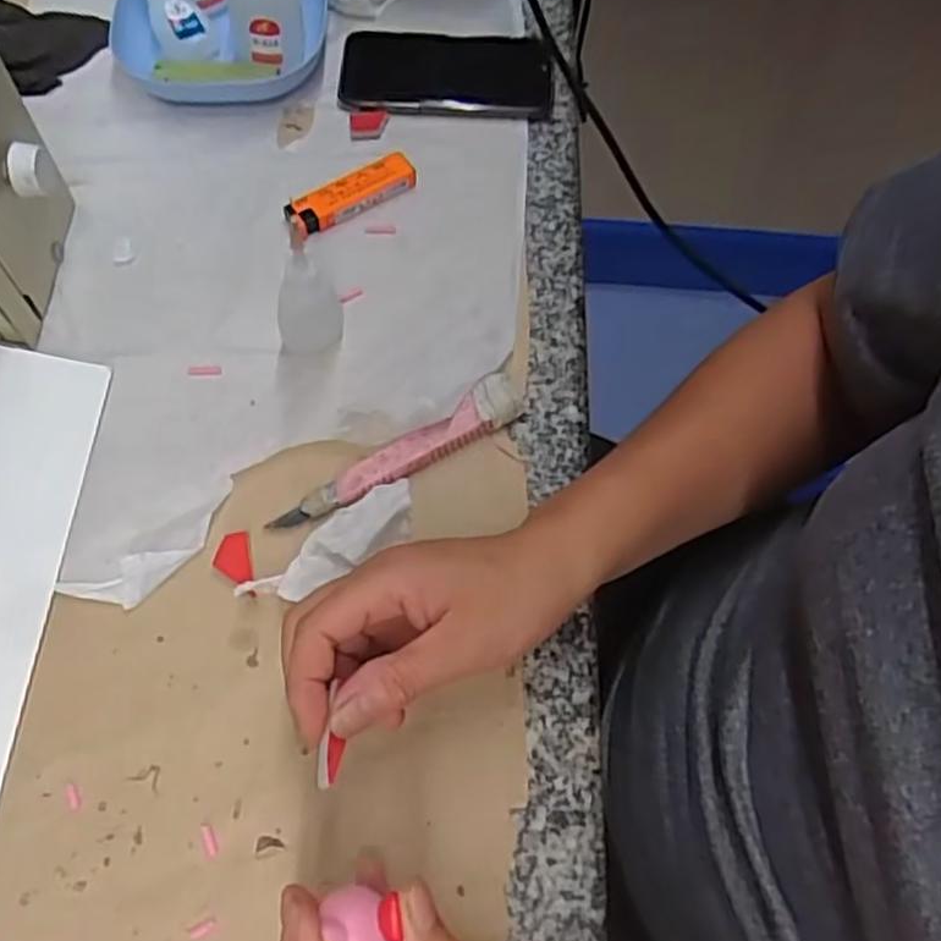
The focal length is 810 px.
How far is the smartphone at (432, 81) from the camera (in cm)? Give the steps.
Edges: (340, 70), (553, 79)
Physical size across the view: about 14.1 cm
Size in the image = sqrt((553 - 340)^2 + (79 - 70)^2) = 213 px
Distance from the camera = focal length * physical size / size in the image = 810 * 14.1 / 213 = 53.6 cm
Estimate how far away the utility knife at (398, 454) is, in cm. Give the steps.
Edges: (280, 529), (510, 377)
Physical size across the view: about 14.0 cm
Size in the image = sqrt((510 - 280)^2 + (529 - 377)^2) = 276 px
Distance from the camera = focal length * physical size / size in the image = 810 * 14.0 / 276 = 41.1 cm
